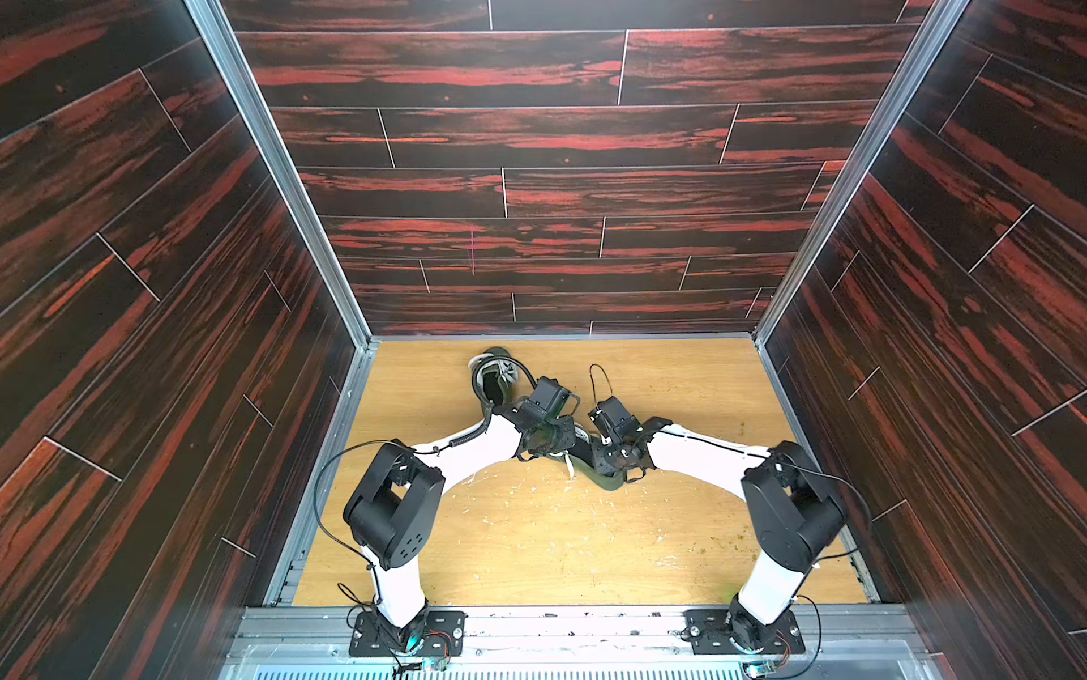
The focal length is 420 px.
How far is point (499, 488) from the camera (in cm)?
93.5
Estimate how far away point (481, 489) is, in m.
0.937
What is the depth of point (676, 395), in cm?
109.1
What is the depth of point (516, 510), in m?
0.907
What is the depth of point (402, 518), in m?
0.475
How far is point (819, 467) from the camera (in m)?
1.011
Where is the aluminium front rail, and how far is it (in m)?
(653, 633), 0.765 m
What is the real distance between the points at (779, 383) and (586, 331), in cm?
56.7
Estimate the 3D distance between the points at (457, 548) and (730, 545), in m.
0.562
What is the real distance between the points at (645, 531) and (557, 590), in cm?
21.7
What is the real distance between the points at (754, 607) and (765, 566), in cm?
11.5
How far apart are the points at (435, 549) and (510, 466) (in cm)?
23.7
